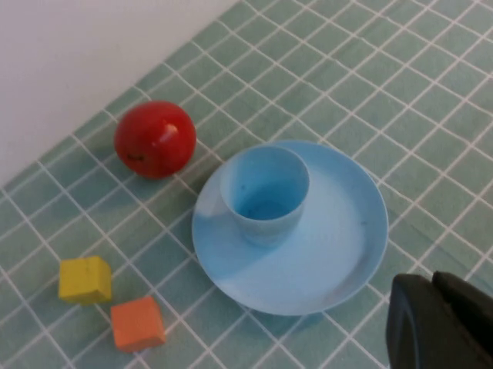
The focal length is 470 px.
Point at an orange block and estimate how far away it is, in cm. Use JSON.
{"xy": [137, 324], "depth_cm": 40.0}
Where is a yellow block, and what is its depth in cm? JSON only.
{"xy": [85, 279], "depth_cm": 41.8}
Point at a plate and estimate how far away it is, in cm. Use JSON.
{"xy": [335, 239], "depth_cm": 45.7}
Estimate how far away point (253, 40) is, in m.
0.596
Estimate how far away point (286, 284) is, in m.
0.438
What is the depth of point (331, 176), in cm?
48.9
